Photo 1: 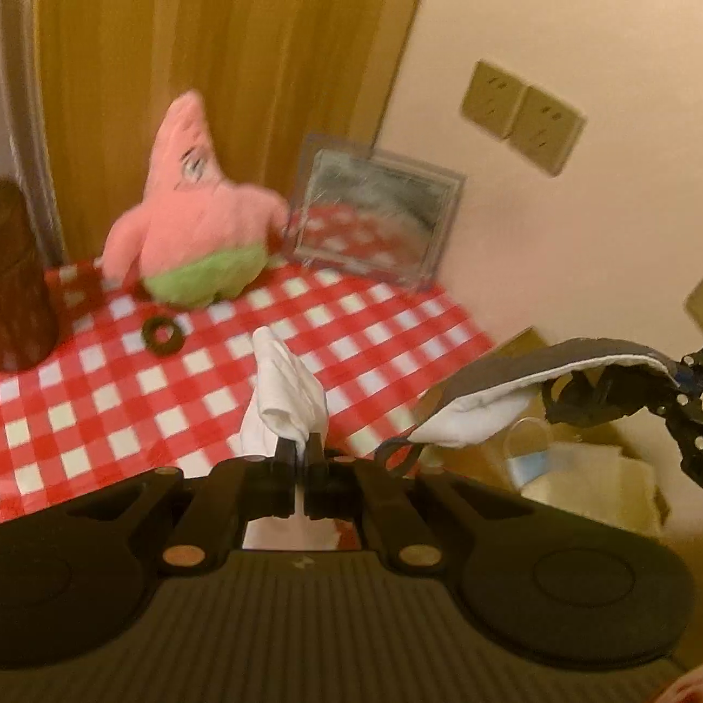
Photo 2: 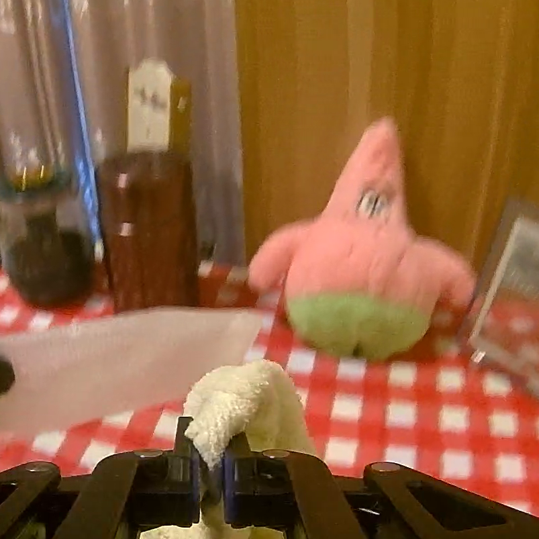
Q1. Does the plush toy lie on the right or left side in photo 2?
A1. right

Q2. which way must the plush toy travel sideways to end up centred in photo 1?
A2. right

